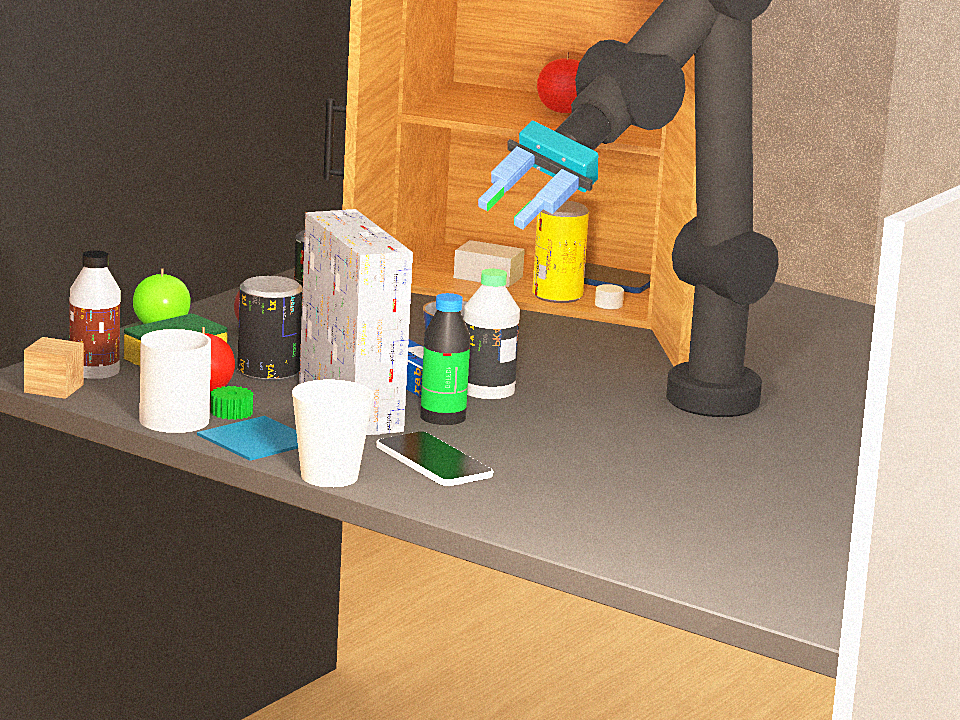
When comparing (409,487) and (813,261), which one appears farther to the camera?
(813,261)

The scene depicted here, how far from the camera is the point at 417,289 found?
3.717 meters

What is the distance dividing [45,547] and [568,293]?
0.792 metres

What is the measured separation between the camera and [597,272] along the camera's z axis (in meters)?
3.790

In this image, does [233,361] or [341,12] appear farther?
[341,12]

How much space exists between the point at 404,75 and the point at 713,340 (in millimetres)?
594

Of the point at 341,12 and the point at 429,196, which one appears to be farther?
the point at 341,12

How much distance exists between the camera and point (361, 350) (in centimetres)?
317.1

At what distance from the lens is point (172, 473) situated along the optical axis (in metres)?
4.027

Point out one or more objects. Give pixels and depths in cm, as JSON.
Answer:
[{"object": "bottle", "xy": [96, 316], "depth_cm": 331.4}, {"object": "mug", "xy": [175, 380], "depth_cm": 316.4}]

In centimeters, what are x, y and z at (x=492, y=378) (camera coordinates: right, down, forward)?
(1.5, 2.2, 334.0)

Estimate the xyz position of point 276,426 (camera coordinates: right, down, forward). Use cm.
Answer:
(-23.0, 7.5, 321.0)

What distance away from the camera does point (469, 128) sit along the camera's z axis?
3.628 metres

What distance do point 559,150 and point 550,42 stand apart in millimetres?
697

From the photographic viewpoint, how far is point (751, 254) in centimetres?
328.1

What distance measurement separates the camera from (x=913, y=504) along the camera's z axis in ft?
8.949

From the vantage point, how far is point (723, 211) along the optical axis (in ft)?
10.711

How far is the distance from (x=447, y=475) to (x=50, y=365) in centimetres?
50.5
